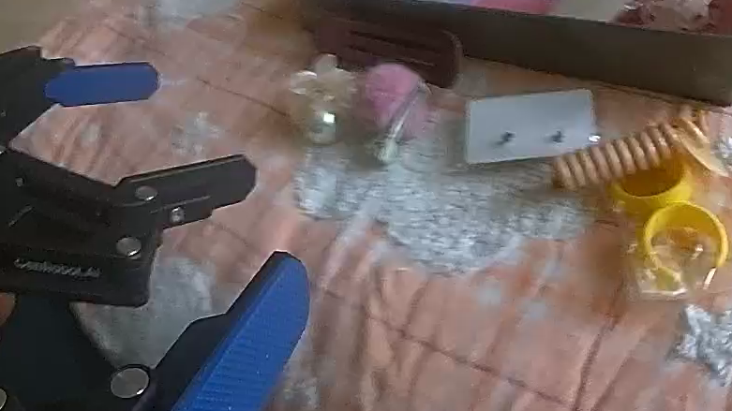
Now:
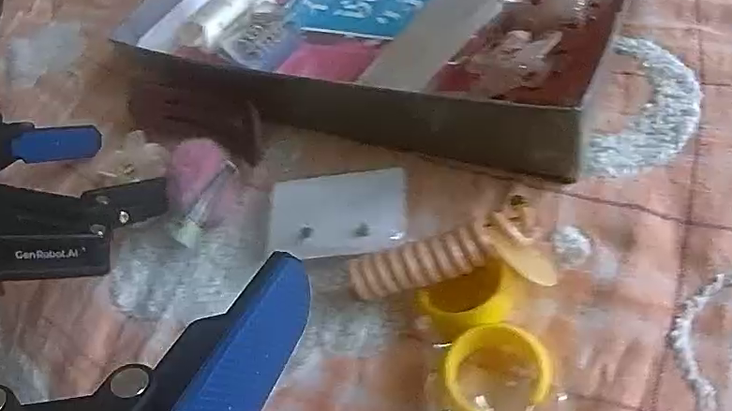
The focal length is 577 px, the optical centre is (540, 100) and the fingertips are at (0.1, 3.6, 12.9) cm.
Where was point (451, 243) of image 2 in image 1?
[645, 140]
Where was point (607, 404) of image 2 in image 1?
out of view
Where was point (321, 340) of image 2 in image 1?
[521, 226]
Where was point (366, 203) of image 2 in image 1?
[559, 115]
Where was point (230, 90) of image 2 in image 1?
[425, 21]
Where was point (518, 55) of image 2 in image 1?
[687, 2]
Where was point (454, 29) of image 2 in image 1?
out of view
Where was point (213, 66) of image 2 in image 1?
[411, 1]
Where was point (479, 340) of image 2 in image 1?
[669, 218]
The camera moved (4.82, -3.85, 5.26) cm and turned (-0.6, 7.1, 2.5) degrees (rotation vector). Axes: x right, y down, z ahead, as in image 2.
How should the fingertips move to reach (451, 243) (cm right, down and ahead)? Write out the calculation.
In image 1: (645, 140)
Lens distortion: small
Corrected for the turn = (645, 140) rotated by (0.6, -7.1, -2.5) degrees = (574, 130)
Shift in x = 574 - 451 = 123 px
Pixels from centre = 574 - 540 = 34 px
Depth = (focal length * move right - pixels from centre * move ahead) / shift = (577 * 4.82 - 34 * 5.26) / 123 = (2781.14 - 178.84) / 123 = 2602.3 / 123 = 21.2 cm
Right of the camera ~ -3.4 cm
Down from the camera ~ 5.4 cm
Offset = (right, down, depth) - fingertips = (-3.4, 5.4, 21.2) - (0.1, 3.6, 12.9) = (-3.5, 1.8, 8.3) cm
If I closed now, would that point be between the fingertips? no
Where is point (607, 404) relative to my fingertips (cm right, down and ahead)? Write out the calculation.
In image 1: out of view, so can't triangulate
Depth by eye ~ 17.5 cm
Right of the camera ~ 2.3 cm
Down from the camera ~ 10.3 cm
Offset = (right, down, depth) - fingertips = (2.3, 10.3, 17.5) - (0.1, 3.6, 12.9) = (2.2, 6.7, 4.6) cm
If I closed now, would that point be between the fingertips? no
